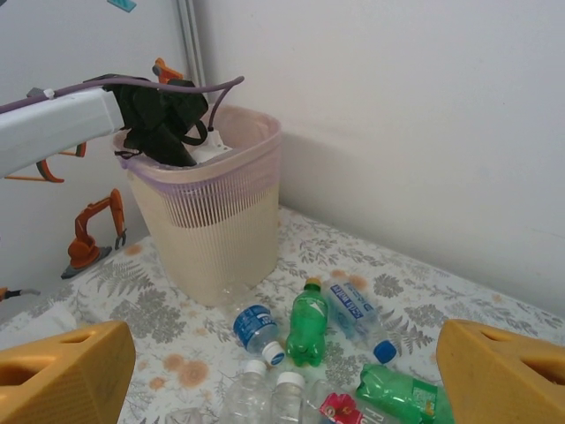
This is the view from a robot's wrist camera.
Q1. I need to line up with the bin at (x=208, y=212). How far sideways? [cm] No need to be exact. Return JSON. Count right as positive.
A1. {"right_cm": -11}

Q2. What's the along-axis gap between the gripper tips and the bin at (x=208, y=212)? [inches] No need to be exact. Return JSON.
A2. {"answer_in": 16}

